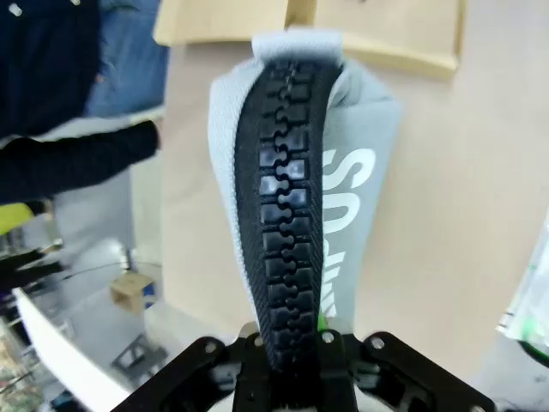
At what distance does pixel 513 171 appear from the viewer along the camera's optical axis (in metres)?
0.305

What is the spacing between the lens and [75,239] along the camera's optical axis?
7.407ft

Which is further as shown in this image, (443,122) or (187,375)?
(443,122)

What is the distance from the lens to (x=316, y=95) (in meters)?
0.078

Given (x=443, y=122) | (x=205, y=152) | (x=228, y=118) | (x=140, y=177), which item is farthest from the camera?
(x=140, y=177)

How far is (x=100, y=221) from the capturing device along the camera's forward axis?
2.018m

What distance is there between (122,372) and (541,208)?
247.2cm

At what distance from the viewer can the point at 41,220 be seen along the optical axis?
91.87 inches

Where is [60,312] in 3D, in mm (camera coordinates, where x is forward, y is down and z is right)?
(2916, 1197, -2542)

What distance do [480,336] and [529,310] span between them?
6.63 inches

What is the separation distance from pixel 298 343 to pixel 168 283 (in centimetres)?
56.3

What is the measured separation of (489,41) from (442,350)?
44.3 centimetres

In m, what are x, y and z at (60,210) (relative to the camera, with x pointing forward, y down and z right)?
(2.283, 0.000, -1.895)

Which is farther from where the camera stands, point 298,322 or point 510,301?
point 510,301

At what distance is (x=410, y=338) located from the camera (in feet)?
1.372

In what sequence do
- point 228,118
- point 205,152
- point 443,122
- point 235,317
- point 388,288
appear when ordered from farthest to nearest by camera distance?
1. point 235,317
2. point 205,152
3. point 388,288
4. point 443,122
5. point 228,118

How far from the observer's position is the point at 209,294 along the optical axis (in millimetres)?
556

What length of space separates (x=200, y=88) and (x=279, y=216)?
434mm

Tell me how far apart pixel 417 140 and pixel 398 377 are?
32.7 centimetres

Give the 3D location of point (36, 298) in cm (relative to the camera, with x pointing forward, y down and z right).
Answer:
(309.4, 114.7, -313.1)

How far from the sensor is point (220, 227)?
0.503 metres

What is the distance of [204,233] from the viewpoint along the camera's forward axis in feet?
1.706
